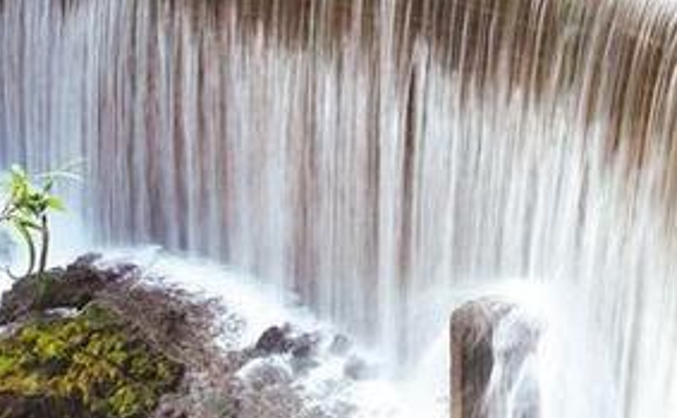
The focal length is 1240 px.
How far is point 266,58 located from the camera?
18.9ft

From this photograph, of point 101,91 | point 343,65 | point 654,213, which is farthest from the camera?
point 101,91

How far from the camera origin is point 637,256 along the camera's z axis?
3952mm

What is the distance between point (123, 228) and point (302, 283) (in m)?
1.18

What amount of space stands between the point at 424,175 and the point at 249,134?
1139mm

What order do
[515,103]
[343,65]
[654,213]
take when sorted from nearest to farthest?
[654,213] < [515,103] < [343,65]

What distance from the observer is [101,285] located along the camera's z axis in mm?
5685

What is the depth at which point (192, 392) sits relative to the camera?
480 centimetres

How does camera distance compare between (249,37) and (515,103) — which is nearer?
(515,103)

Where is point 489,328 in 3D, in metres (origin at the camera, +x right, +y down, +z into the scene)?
(0.49, 0.39, 4.06)

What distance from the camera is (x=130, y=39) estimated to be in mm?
6258

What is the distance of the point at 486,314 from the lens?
13.4 feet

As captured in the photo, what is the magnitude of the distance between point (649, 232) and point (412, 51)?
1545 mm

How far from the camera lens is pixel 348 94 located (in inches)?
212

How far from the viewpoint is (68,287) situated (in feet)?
18.3

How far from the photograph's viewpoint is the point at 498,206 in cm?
469

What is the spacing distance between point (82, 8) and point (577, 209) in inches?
126

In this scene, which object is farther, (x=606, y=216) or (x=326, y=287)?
(x=326, y=287)

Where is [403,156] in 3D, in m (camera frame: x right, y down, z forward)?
(0.27, -0.22, 5.16)

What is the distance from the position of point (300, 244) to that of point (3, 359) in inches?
55.3

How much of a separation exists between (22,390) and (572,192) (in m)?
2.08

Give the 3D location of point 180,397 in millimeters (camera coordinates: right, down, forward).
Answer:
(-575, 698, 4744)

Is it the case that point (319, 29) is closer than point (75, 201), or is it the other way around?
point (319, 29)
